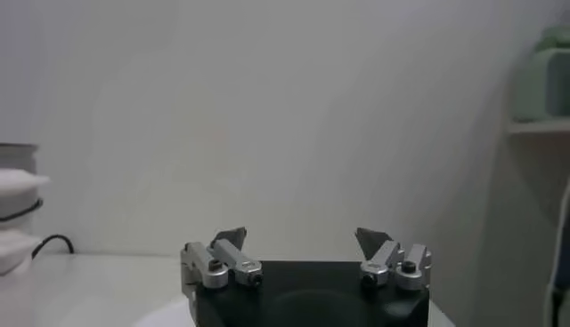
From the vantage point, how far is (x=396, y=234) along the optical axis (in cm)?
59.5

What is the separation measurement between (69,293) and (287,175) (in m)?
0.392

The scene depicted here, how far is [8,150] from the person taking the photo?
29.3 cm

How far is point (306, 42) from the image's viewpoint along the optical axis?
0.549 m

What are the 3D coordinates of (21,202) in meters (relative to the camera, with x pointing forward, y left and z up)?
(0.302, 0.278, -0.039)

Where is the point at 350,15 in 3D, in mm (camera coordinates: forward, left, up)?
(546, -117, 281)

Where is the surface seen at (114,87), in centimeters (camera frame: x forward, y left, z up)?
(55.3, 33.2, 14.8)

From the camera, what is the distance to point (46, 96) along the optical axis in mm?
561

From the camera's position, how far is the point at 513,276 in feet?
2.016

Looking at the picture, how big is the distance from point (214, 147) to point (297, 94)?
0.190 m

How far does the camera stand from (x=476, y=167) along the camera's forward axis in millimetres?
589

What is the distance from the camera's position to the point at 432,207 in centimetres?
59.3

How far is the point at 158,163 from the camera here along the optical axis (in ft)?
1.852

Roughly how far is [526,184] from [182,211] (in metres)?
0.703

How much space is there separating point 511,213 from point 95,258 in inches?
32.91

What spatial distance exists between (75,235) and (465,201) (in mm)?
787

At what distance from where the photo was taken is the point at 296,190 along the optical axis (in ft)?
1.894

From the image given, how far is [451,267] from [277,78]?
1.733 ft
